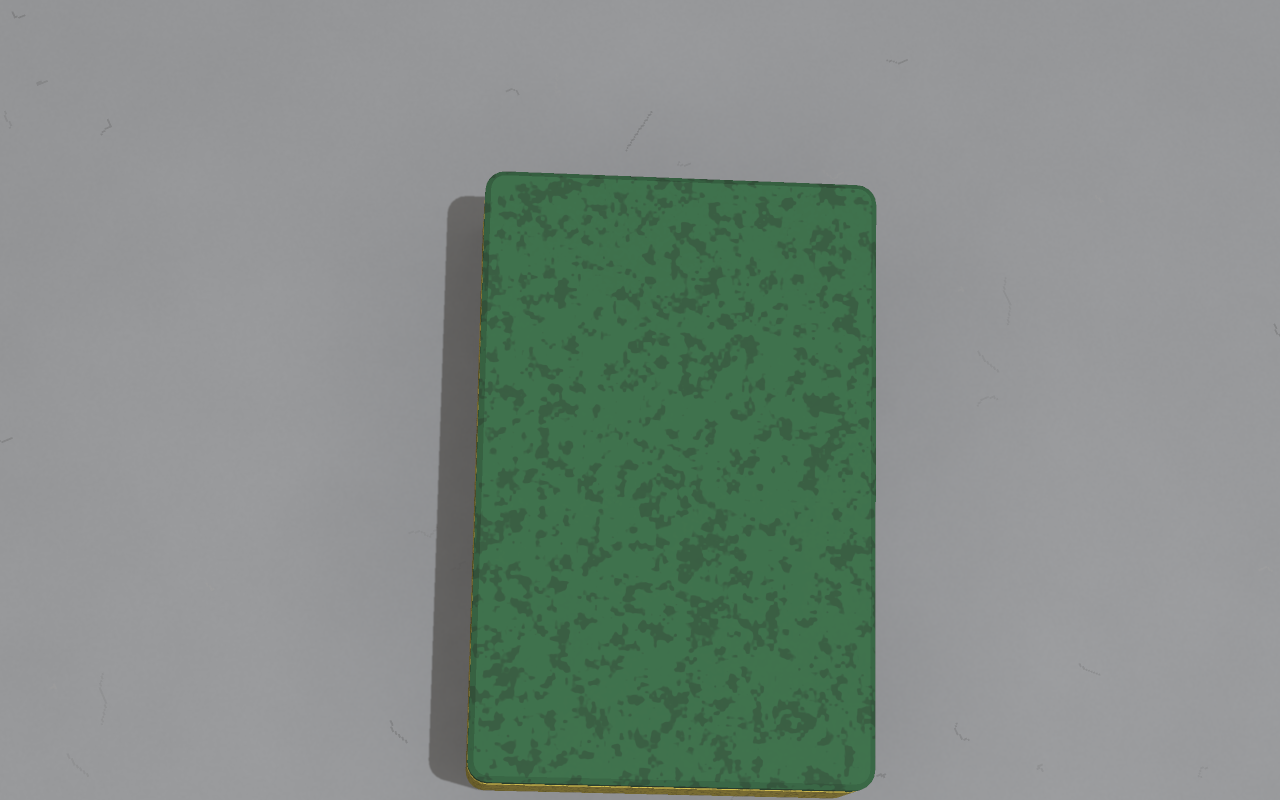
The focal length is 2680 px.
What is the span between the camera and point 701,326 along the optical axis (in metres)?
0.471

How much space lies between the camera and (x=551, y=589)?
460 mm

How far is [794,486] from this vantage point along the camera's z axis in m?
0.467

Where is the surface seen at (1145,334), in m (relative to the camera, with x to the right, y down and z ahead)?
(0.096, -0.012, 0.509)

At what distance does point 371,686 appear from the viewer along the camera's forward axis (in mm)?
485

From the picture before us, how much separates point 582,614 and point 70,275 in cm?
11.8

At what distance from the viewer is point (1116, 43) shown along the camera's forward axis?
0.520 meters

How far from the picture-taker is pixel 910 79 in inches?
20.30

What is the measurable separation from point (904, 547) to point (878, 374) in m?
0.033

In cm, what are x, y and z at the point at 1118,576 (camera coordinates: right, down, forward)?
(8.9, 3.3, 50.0)

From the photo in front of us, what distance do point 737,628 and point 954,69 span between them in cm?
12.5

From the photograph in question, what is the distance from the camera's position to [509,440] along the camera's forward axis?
1.525 ft

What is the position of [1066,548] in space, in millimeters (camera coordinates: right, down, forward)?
(80, 28, 500)

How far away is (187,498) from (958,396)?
0.145 m

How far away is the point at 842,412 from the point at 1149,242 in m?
0.082

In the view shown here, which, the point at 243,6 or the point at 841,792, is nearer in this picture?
the point at 841,792

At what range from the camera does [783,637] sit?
18.18 inches

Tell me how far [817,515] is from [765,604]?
18 millimetres

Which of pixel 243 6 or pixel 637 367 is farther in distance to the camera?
pixel 243 6

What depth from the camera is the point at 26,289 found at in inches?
19.48
